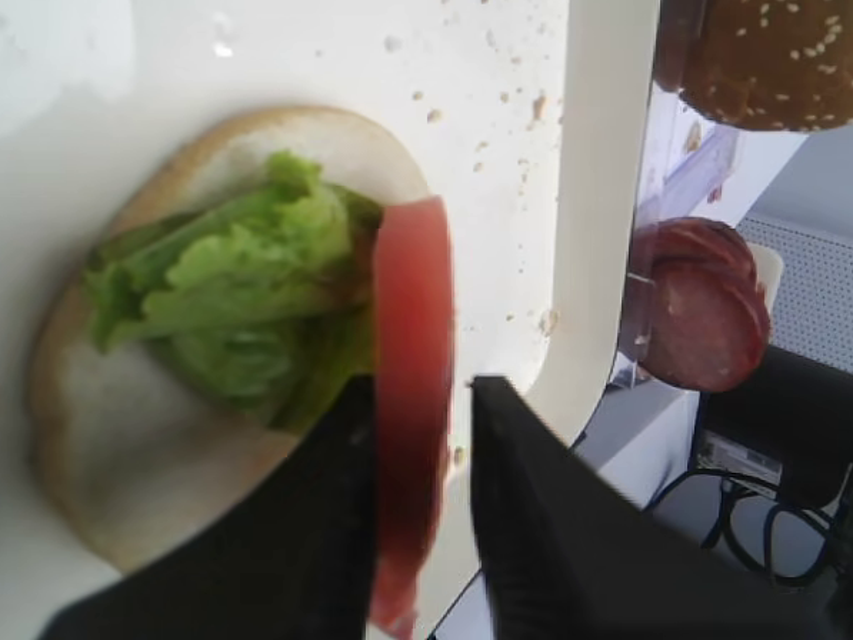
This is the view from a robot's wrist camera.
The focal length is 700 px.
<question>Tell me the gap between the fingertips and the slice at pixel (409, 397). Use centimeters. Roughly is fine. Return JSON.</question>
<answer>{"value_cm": 2}</answer>
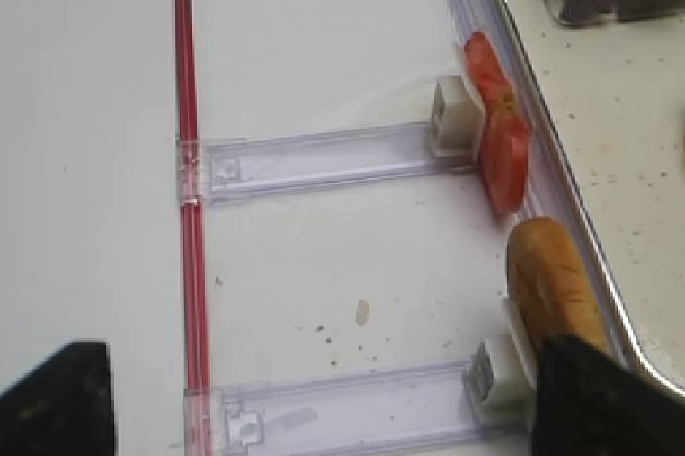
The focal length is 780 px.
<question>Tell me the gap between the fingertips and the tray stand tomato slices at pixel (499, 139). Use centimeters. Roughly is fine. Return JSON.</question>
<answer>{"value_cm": 26}</answer>
